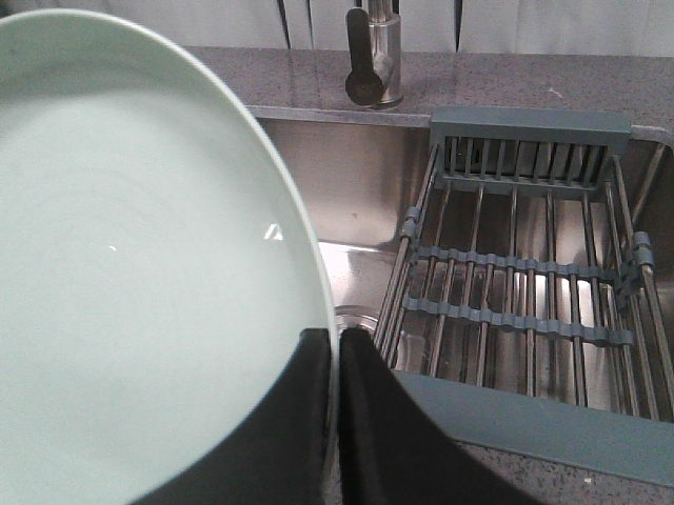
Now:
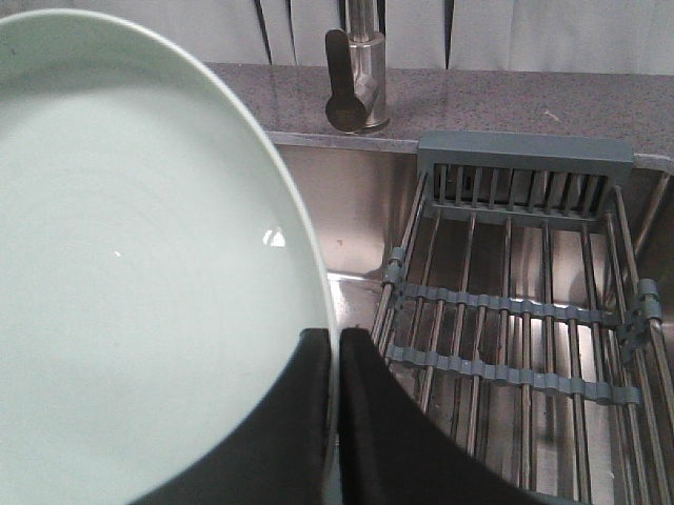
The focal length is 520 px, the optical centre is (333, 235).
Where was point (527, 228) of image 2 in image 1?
[532, 198]
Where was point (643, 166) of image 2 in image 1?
[640, 137]
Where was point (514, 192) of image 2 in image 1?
[520, 163]
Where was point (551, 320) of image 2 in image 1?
[553, 275]
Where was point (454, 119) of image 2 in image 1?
[464, 96]
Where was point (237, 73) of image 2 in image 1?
[257, 56]
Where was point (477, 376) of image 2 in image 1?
[485, 322]
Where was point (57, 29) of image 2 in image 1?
moved
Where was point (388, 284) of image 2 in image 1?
[404, 239]
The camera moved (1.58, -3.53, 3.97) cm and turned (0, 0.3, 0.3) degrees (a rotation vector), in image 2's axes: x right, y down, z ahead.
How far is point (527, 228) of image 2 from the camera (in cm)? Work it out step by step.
Match in image 1: (532, 198)
Lens distortion: small
Corrected for the turn = (532, 198) rotated by (0, -0.3, -0.3) degrees = (529, 197)
Disparity in y = 197 − 228 = -31 px
Pixels from centre = 197 − 235 = -38 px
Depth = (focal length × move down − pixels from centre × move ahead) ÷ disparity = (520 × (-3.53) − (-38) × 3.97) ÷ (-31) = (-1835.6 − (-150.86)) ÷ (-31) = -1684.74 ÷ (-31) = 54.3 cm
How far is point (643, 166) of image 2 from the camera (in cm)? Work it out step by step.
Match in image 1: (640, 137)
Lens distortion: small
Corrected for the turn = (640, 137) rotated by (0, -0.3, -0.3) degrees = (636, 136)
Disparity in y = 136 − 166 = -30 px
Pixels from centre = 136 − 235 = -99 px
Depth = (focal length × move down − pixels from centre × move ahead) ÷ disparity = (520 × (-3.53) − (-99) × 3.97) ÷ (-30) = (-1835.6 − (-393.03)) ÷ (-30) = -1442.57 ÷ (-30) = 48.1 cm
